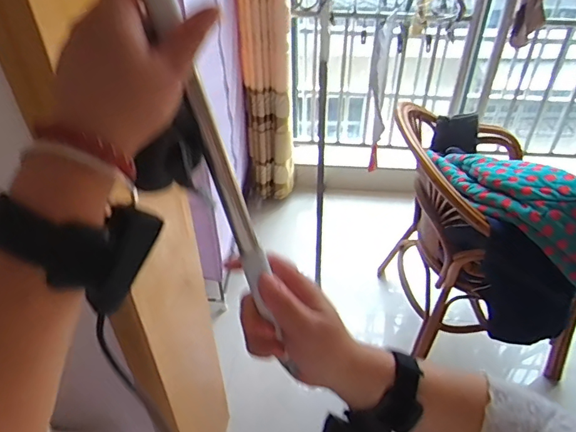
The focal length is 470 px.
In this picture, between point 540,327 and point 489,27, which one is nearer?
point 540,327

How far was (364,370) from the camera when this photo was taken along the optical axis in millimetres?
374

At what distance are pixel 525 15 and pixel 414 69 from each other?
0.678 meters

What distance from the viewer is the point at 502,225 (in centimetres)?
113.5

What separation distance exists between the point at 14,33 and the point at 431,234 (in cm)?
130.3

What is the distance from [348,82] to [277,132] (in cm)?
60.5

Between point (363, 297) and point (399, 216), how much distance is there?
50.1 cm

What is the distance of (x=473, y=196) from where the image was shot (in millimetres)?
1255

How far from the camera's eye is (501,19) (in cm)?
232.8

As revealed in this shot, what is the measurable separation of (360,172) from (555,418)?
225.2cm

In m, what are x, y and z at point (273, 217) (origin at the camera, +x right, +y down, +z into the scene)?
(-0.081, 0.009, 2.705)

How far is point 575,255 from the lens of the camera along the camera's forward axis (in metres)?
1.071

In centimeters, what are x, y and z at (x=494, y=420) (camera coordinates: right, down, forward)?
(16.8, 16.6, 37.5)

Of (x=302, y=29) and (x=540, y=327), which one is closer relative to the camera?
(x=540, y=327)

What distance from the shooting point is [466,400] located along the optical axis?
386 millimetres

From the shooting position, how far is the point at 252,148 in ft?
7.659

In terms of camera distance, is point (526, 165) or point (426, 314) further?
point (426, 314)

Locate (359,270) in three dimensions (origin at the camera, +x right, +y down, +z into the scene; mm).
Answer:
(384, 290, 2489)

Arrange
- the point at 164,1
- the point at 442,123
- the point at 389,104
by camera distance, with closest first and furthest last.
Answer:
the point at 164,1 → the point at 442,123 → the point at 389,104

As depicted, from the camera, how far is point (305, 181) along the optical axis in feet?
8.866

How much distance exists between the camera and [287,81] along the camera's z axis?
7.022ft

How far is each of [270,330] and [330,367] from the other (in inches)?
2.14

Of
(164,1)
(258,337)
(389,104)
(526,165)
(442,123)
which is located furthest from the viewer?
(389,104)
